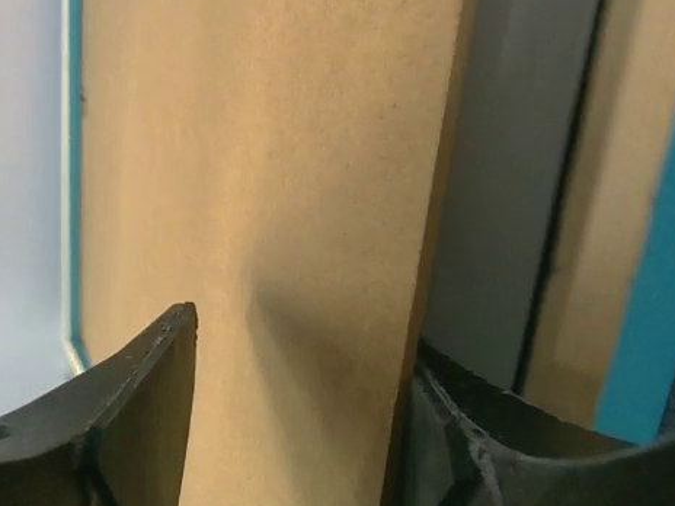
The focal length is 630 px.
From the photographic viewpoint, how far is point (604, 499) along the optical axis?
47 mm

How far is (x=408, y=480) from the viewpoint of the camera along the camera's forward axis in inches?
3.99

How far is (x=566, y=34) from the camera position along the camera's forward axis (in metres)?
0.119

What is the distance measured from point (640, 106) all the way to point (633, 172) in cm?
1.1

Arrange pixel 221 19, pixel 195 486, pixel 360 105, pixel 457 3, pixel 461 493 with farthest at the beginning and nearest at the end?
1. pixel 195 486
2. pixel 221 19
3. pixel 360 105
4. pixel 457 3
5. pixel 461 493

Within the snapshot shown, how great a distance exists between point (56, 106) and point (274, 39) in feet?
1.246

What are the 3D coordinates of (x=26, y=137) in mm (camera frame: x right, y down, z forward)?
(-236, -88, 457)

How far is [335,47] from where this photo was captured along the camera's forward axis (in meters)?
0.117

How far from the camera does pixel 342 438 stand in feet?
0.405

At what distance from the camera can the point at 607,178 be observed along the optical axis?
11.2 cm

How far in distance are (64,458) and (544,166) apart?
0.098 meters

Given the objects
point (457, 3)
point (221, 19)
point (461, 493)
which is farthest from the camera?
point (221, 19)

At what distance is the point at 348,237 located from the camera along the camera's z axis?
11.9 cm

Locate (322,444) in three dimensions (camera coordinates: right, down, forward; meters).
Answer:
(-0.003, 0.039, 0.130)

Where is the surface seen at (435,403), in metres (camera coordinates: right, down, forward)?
(0.013, 0.021, 0.088)

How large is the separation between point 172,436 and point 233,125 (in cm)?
8.5

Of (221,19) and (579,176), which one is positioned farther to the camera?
(221,19)

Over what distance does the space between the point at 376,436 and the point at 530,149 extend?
0.063m

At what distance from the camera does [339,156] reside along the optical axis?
12.0 centimetres

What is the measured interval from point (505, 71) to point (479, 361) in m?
0.061

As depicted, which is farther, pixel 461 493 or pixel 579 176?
pixel 579 176

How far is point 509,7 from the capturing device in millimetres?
129

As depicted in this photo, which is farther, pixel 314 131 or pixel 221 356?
pixel 221 356
